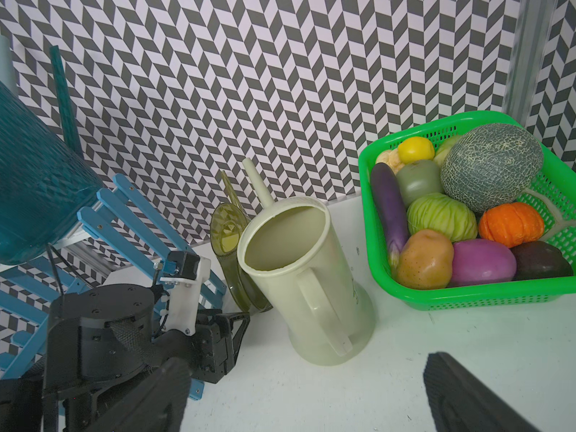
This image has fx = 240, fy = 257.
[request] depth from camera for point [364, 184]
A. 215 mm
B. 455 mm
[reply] B
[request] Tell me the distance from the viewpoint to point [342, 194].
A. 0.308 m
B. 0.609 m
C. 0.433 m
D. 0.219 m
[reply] B
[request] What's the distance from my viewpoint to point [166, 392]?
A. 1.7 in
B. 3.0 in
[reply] B
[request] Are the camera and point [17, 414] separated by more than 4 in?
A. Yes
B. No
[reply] A
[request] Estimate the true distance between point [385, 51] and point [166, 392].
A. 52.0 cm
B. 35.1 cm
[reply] A
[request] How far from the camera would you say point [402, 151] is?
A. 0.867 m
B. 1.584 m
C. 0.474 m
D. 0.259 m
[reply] C
